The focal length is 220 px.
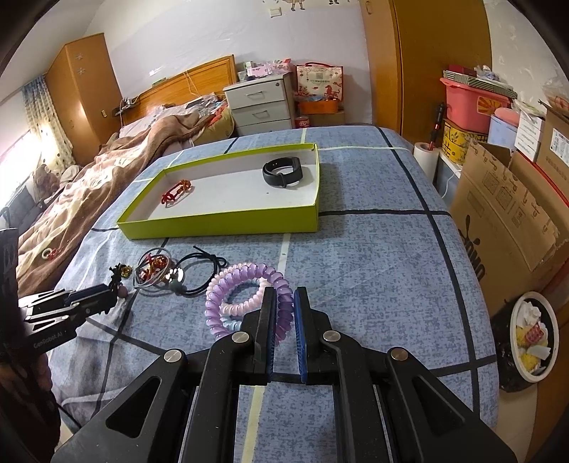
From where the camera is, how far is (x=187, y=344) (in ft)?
0.497

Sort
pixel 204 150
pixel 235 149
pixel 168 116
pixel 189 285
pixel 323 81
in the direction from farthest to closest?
pixel 323 81 > pixel 168 116 > pixel 204 150 > pixel 235 149 > pixel 189 285

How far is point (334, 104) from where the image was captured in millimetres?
1351

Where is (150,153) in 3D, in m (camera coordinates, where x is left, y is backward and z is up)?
(0.550, -0.737, 0.354)

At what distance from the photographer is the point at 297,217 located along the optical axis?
20.1cm

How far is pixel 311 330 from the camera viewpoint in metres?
0.083

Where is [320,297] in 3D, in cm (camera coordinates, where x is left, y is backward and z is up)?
(-2.9, -16.5, -4.5)

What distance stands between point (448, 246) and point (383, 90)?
125.2 centimetres

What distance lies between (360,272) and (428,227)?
0.096m

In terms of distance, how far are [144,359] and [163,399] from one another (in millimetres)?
142

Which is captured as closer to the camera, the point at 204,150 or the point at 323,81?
the point at 204,150

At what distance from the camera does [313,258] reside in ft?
0.633

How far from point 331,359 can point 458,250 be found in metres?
0.181

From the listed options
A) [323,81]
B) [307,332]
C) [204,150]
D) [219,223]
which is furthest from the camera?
[323,81]

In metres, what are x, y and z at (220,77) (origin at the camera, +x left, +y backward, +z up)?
(0.509, -1.371, 1.309)

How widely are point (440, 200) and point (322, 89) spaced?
152.4 centimetres

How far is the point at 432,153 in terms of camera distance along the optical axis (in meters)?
0.811

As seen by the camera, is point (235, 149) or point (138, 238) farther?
point (235, 149)

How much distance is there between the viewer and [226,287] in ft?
0.428

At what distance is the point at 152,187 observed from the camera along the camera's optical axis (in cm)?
32.2

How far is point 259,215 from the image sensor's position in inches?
8.05

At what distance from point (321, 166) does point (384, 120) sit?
3.712 ft

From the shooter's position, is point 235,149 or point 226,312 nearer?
point 226,312
